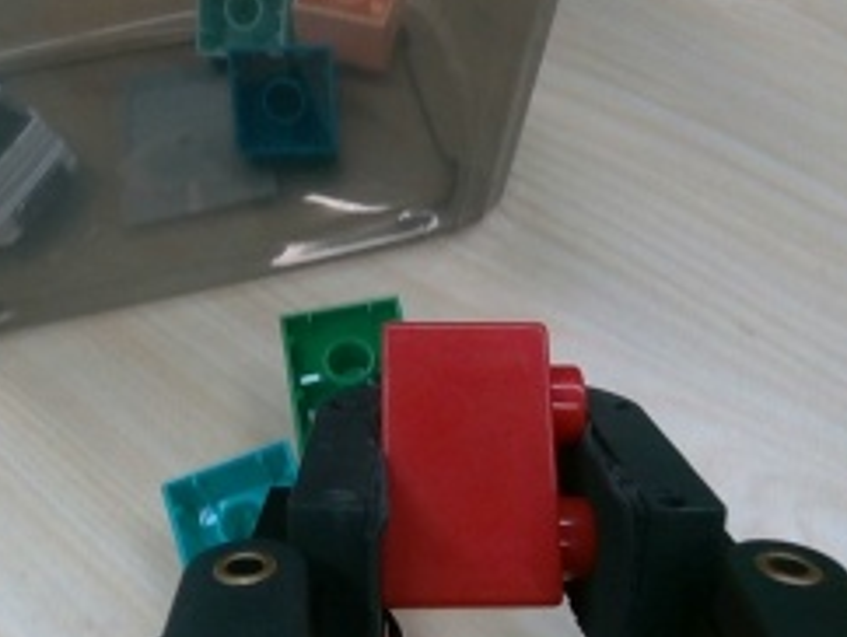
### What is the maximum extent of the red block near (x=477, y=397), in mm?
I'd put the red block near (x=477, y=397) at 33 millimetres.

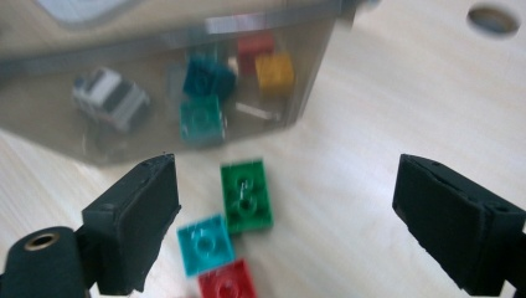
### What is the maximum extent of the green brick near (x=246, y=193), in mm?
I'd put the green brick near (x=246, y=193) at 48 millimetres.

